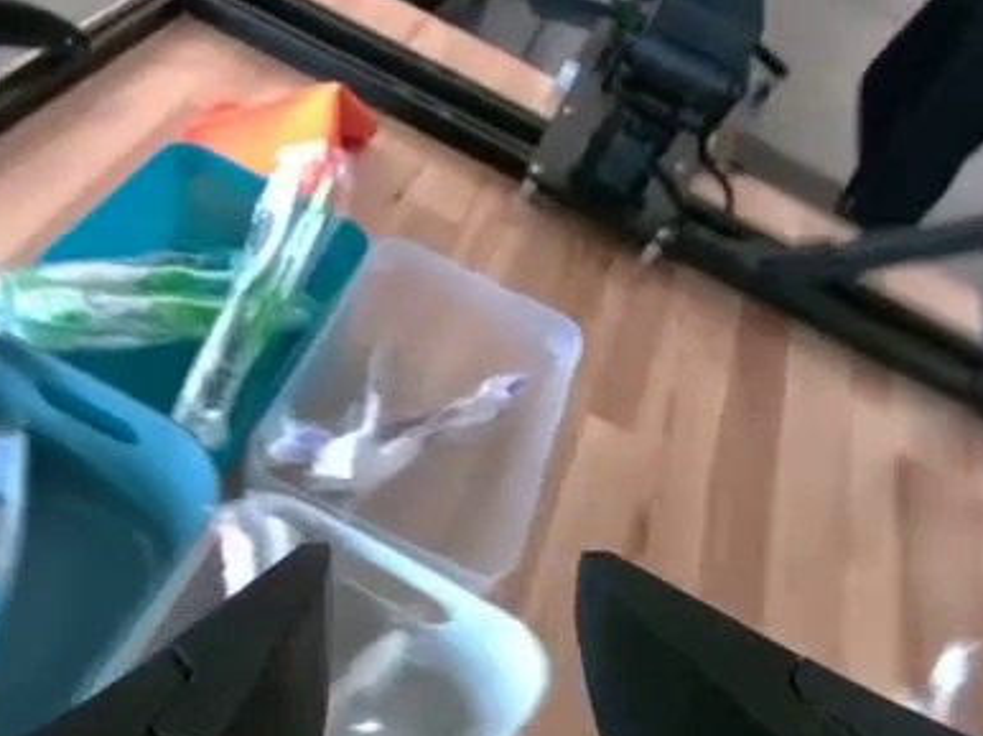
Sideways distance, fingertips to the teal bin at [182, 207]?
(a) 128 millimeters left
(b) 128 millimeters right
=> a
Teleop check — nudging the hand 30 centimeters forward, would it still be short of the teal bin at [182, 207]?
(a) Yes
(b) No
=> a
